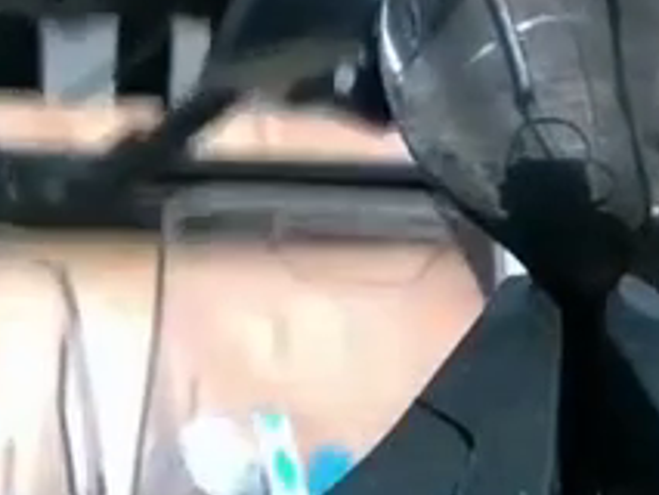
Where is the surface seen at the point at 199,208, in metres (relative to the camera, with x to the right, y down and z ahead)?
(-0.073, -0.023, 0.594)

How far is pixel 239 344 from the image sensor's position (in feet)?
1.701

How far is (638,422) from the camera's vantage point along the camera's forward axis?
7.6 cm

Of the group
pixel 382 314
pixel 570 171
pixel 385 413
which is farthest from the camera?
pixel 382 314

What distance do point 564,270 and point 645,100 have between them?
1.8 cm

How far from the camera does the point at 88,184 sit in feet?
1.882

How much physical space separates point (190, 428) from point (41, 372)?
0.076 meters

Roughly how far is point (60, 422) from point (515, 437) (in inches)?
16.29

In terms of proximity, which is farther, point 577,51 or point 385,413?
point 385,413

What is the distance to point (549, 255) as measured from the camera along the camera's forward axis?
0.095 metres

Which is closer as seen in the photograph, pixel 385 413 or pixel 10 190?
pixel 385 413

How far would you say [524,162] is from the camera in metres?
0.094

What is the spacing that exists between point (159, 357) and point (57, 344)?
48 mm

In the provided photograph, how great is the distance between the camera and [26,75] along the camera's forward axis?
2.862ft

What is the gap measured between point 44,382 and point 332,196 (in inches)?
8.48

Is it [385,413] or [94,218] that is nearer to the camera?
[385,413]

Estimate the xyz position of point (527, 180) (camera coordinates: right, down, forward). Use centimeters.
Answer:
(1.9, -0.6, 9.4)

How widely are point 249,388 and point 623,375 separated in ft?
1.375

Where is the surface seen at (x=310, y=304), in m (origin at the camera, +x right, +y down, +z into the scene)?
(-0.008, 0.030, 0.553)

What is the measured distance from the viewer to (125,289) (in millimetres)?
545

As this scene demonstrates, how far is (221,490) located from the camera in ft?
1.422

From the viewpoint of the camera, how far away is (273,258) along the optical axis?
0.588 m

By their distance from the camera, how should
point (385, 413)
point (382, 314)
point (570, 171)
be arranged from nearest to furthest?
point (570, 171) → point (385, 413) → point (382, 314)
